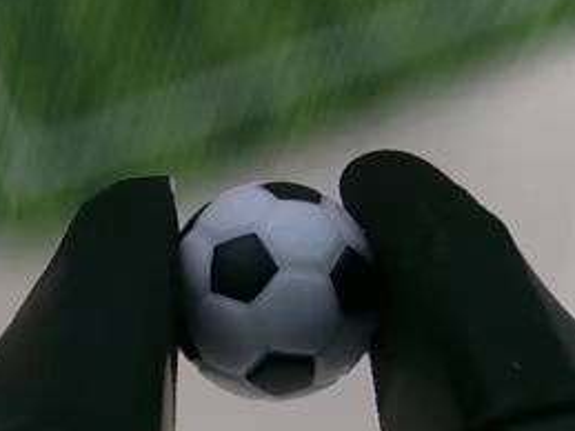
Camera distance of the soccer ball @ 274,285? Reply in plain English. Not visible? Then just say 'can't see it'.
8.2 cm or so.
depth from camera for pixel 340,338
Reply in plain English.
Roughly 8.5 cm from the viewpoint.
Let me know the depth of pixel 32,114. Reply in plain English.
Its depth is about 14.2 cm.
